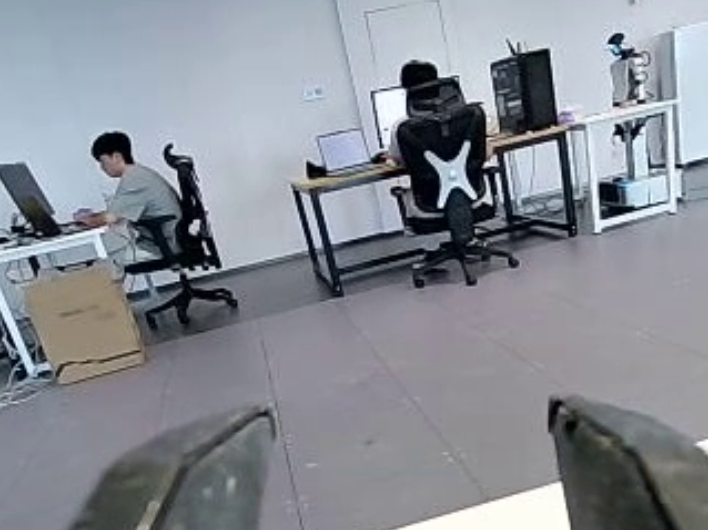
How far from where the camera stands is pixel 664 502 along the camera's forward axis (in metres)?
0.061

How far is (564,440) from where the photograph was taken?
88mm

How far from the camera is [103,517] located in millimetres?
68

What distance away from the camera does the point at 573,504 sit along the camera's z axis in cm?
8.4

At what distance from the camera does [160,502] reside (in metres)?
0.069

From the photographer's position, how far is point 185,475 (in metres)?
0.073

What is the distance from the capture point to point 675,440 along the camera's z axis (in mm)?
72
